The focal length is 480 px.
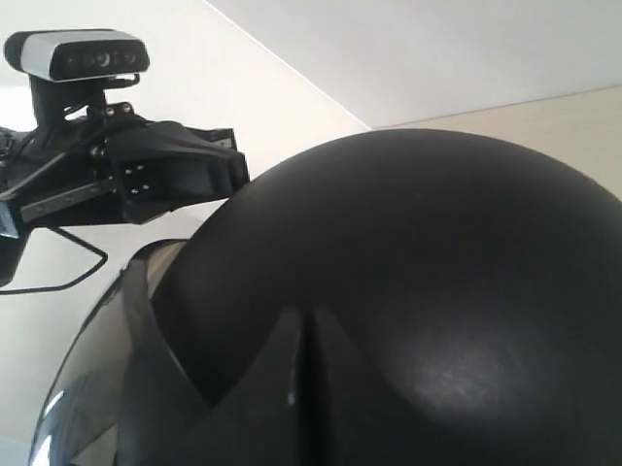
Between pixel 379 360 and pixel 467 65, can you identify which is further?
pixel 467 65

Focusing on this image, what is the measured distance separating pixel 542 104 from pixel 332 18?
34.4cm

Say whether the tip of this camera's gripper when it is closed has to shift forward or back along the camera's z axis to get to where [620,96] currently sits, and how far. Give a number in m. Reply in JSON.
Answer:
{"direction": "forward", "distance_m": 0.463}

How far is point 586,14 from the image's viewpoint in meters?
0.546

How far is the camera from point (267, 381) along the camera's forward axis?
0.269ft

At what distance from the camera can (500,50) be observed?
2.188ft

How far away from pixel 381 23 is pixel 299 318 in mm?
703

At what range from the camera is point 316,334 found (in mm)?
100

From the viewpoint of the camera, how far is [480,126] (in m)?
0.784

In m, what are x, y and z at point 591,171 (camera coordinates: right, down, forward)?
(0.325, -0.050, 0.558)

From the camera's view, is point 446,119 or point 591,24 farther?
point 446,119

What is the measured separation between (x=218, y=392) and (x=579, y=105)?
665 millimetres

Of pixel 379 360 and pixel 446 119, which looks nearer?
pixel 379 360

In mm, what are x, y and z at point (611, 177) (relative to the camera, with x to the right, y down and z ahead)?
(333, -41, 533)

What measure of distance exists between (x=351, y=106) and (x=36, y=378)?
0.709 metres

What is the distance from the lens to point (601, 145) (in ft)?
1.865

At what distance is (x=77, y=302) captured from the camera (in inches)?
25.93

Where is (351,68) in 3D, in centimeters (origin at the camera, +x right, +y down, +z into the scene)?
(7.5, -26.3, 86.4)

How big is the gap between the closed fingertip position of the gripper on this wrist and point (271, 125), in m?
0.808

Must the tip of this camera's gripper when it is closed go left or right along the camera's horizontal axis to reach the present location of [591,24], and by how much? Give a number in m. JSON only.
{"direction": "right", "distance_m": 0.326}

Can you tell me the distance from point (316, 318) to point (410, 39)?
0.701 meters

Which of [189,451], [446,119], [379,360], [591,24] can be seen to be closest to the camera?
[189,451]

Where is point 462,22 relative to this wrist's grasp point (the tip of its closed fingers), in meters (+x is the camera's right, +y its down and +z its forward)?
(0.206, -0.291, 0.532)

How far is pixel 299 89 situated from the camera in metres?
0.925

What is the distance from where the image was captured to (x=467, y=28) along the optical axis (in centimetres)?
65.7

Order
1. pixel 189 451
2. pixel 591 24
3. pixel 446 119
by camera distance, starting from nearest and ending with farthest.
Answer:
pixel 189 451 → pixel 591 24 → pixel 446 119
